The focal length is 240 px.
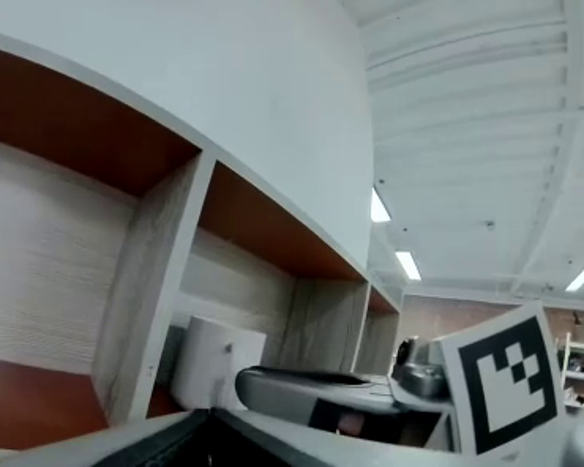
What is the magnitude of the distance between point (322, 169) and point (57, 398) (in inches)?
23.62

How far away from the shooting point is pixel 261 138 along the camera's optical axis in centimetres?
41.1

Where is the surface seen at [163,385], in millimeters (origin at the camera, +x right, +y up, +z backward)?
(-141, -173, -207)

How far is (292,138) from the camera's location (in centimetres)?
49.0

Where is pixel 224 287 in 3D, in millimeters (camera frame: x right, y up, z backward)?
(-91, -74, -314)

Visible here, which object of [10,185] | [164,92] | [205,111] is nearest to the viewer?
[10,185]

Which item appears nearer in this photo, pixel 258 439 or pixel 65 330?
pixel 258 439

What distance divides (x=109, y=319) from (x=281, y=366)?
0.312 metres

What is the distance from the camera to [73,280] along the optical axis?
0.161 metres

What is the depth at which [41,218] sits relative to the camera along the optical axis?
0.146 metres

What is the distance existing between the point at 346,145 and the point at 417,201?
259.3cm

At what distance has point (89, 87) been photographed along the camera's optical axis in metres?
0.098

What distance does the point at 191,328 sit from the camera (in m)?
0.202

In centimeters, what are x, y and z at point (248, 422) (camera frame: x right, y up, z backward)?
(-1.3, -7.4, -7.5)

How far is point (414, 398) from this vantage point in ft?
0.370

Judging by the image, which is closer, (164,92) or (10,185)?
(10,185)

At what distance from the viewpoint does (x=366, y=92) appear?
3.388 feet

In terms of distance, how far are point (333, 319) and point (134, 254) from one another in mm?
311

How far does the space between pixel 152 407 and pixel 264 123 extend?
1.479 ft

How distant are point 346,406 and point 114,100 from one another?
0.713 ft

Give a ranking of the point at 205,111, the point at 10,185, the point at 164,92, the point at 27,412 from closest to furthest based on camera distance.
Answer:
the point at 27,412
the point at 10,185
the point at 164,92
the point at 205,111

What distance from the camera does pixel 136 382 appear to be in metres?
0.095
